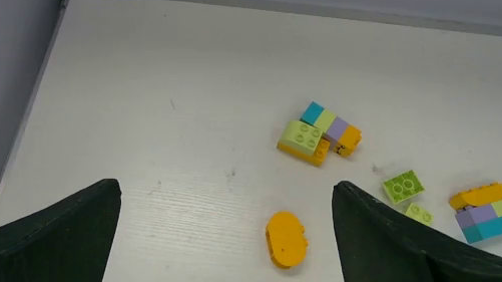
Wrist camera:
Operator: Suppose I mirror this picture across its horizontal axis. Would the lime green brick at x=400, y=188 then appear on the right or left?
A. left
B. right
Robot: B
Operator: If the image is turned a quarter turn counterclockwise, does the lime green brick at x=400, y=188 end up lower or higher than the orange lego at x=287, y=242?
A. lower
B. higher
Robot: B
